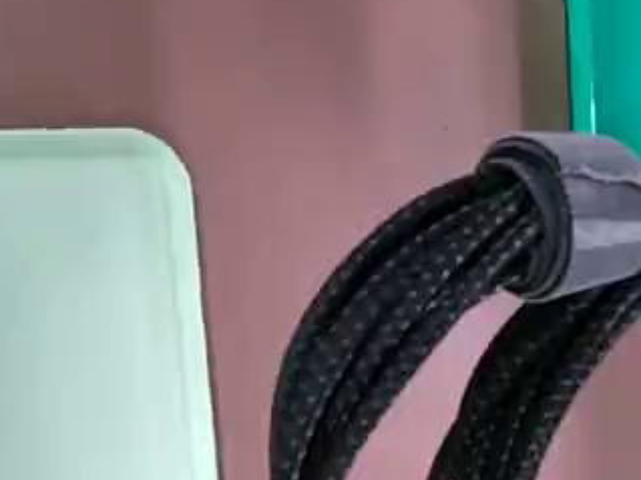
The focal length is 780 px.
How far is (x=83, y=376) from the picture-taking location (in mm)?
393

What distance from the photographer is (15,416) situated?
0.380 metres

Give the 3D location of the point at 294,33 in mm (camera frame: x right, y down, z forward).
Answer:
(-14, -111, 432)

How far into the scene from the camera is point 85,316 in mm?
393

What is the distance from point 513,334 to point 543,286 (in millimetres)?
28

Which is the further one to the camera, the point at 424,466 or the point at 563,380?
the point at 424,466

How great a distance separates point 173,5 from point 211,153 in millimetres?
77

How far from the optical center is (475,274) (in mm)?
128

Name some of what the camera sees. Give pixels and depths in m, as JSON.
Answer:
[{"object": "grey strap", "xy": [589, 205], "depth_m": 0.130}]

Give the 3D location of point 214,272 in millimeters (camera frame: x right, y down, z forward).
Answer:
(-56, 18, 417)

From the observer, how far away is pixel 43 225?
38.6 centimetres

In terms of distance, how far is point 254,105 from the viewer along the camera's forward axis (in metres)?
0.424

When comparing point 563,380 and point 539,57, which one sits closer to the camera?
point 563,380

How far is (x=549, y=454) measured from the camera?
0.498 metres

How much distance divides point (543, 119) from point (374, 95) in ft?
0.382

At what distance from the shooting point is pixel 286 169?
1.415 ft

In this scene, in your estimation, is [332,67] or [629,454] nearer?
[332,67]

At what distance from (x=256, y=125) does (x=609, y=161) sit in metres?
0.305
